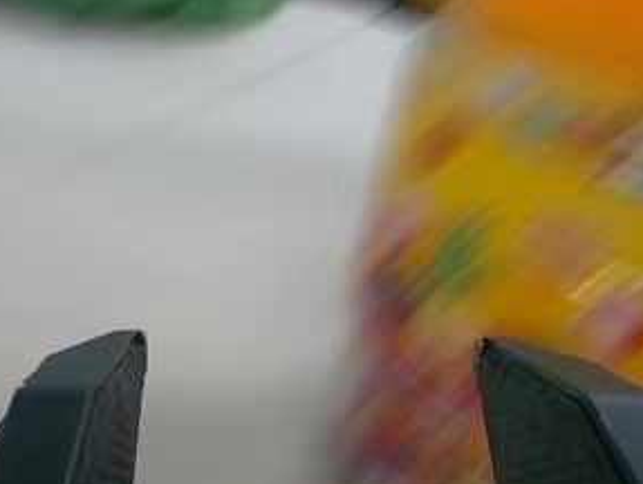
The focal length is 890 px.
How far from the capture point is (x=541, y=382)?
0.087m

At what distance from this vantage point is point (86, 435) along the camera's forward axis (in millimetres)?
71

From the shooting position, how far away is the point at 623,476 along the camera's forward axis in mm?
69

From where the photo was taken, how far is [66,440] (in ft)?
0.228
